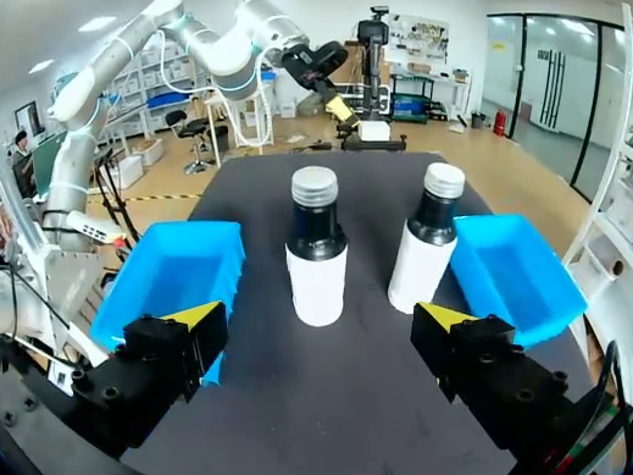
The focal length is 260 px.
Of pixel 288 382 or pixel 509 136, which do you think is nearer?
pixel 288 382

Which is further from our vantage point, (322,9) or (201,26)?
(322,9)

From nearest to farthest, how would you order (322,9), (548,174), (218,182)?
(218,182) < (548,174) < (322,9)

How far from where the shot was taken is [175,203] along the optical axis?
1.953m

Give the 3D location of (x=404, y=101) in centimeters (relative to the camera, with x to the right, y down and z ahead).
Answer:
(137.6, -212.9, 350.6)

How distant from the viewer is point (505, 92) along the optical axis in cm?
302.5

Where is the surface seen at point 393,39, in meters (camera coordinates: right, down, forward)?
(1.247, -3.278, 3.228)

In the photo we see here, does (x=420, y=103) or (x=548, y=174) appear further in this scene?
(x=420, y=103)

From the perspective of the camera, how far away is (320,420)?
229 millimetres

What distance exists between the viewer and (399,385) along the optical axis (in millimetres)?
255

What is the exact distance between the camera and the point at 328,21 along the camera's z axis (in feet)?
10.036

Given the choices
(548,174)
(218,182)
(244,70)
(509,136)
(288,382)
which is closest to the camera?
(288,382)

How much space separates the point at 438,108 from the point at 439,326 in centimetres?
470.4

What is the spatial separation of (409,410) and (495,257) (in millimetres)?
312

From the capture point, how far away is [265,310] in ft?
1.123

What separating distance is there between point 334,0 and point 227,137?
2904 mm

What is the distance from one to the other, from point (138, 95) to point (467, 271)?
5.304 m

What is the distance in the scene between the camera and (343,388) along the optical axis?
25.7 cm

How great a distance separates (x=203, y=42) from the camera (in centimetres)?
46.5

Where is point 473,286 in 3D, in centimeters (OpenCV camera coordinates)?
(21.8, 7.3, 31.0)

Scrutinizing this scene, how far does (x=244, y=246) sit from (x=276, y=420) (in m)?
0.293

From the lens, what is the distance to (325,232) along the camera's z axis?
233mm

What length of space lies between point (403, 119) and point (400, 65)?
109.1cm
